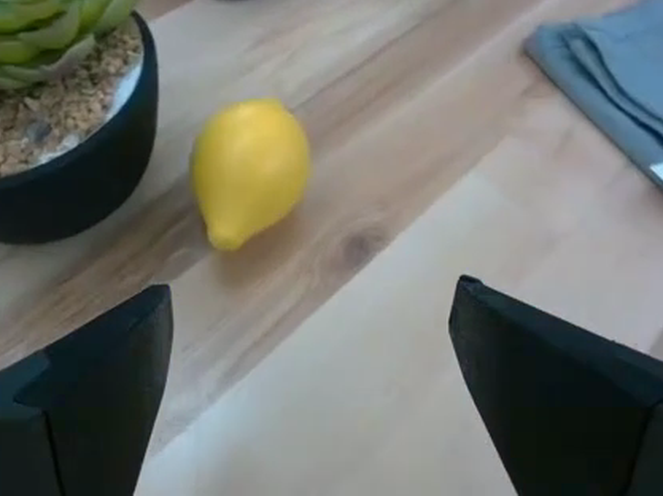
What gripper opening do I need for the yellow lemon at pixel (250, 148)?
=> 4.2 centimeters
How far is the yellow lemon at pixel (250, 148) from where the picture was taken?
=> 17.4 centimeters
